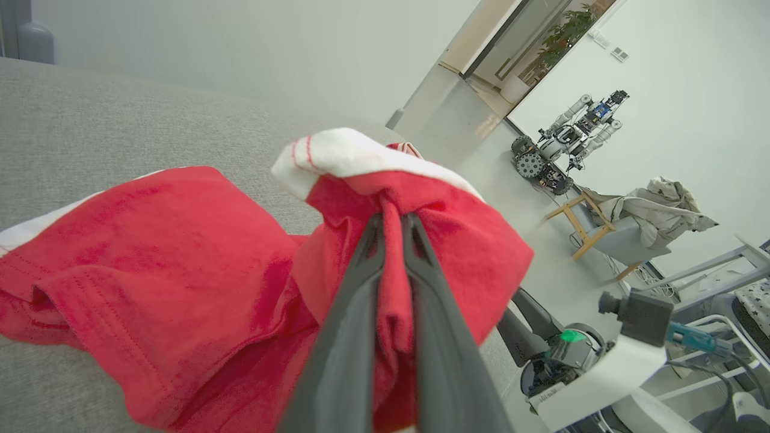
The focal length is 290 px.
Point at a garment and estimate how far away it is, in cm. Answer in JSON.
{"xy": [683, 218], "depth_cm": 161.0}
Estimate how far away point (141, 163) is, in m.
0.237
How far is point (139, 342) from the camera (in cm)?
15.7
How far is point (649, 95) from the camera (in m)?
2.633
